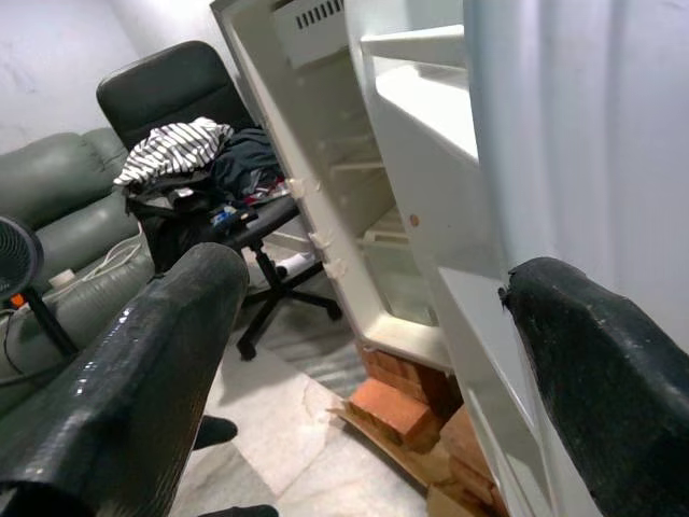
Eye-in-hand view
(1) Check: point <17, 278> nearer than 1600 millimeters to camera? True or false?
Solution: True.
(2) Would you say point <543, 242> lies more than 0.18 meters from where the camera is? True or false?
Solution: False.
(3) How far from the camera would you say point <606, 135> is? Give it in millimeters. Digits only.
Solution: 126
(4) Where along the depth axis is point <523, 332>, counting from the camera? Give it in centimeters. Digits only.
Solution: 9.5
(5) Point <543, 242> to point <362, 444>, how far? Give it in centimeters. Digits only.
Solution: 102.5
